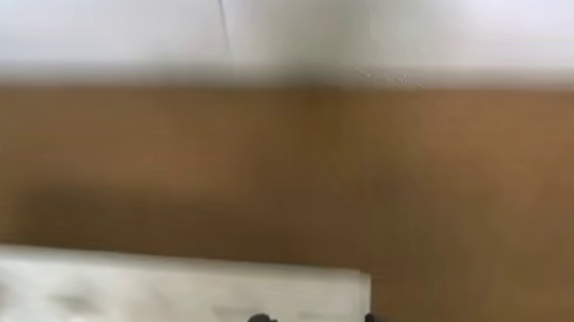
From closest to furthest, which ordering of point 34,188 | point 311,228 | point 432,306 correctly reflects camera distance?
1. point 432,306
2. point 311,228
3. point 34,188

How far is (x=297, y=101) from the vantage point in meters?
0.355

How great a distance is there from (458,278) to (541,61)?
144 millimetres

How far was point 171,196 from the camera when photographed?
0.324m

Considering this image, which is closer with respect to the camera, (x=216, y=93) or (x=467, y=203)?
(x=467, y=203)

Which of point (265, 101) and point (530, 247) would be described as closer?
point (530, 247)

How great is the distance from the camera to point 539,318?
28.0 cm

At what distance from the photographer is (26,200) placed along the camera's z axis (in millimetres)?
328

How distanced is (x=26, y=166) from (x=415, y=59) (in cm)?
25.3

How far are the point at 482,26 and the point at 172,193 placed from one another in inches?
8.16

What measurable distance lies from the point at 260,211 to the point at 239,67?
0.294 feet

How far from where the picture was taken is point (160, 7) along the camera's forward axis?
288 mm

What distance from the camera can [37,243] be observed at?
31.5cm

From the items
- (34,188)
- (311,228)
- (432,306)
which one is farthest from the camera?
(34,188)

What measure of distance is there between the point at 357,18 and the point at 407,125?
0.087 metres

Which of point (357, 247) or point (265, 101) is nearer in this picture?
point (357, 247)

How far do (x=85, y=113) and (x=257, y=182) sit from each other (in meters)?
0.127

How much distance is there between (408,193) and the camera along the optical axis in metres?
0.320

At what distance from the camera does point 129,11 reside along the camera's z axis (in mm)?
293

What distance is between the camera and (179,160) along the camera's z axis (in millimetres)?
336

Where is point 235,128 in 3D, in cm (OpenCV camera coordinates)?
(-3.3, -2.1, 34.6)

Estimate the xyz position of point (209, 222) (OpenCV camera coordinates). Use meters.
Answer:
(-0.046, 0.037, 0.315)

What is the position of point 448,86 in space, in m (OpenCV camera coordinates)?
(0.110, -0.050, 0.349)
